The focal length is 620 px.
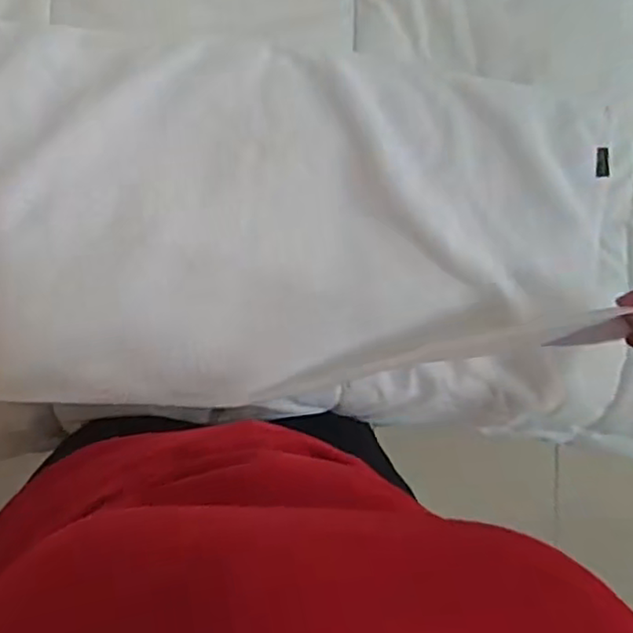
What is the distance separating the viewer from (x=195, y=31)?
0.531 meters

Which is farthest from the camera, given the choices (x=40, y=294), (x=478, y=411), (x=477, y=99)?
(x=478, y=411)

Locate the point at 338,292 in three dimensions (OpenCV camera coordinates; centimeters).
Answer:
(1.7, -2.5, 58.3)

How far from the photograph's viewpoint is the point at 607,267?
0.636 metres

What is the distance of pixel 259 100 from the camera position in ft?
1.811

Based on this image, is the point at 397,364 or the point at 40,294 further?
the point at 397,364

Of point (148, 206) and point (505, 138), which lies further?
point (505, 138)

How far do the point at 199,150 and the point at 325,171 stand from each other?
11.7cm

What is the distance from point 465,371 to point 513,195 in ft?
0.563

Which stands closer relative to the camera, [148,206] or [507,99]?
[148,206]

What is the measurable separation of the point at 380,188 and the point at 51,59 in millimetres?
321

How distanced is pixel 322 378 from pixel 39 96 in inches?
14.23

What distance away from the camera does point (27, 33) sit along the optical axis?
49.1cm

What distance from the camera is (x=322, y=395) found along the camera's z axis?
24.71 inches

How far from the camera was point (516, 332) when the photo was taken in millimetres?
605

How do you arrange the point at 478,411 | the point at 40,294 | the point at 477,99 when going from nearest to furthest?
the point at 40,294, the point at 477,99, the point at 478,411

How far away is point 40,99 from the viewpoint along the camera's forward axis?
497 millimetres

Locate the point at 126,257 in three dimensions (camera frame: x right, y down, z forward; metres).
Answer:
(-0.169, -0.054, 0.531)

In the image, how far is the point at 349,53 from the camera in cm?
56.6

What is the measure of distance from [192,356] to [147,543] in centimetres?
32.2

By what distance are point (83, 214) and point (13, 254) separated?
0.229ft

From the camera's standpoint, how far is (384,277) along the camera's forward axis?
0.582 metres

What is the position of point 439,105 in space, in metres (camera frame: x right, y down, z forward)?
(0.113, -0.200, 0.585)
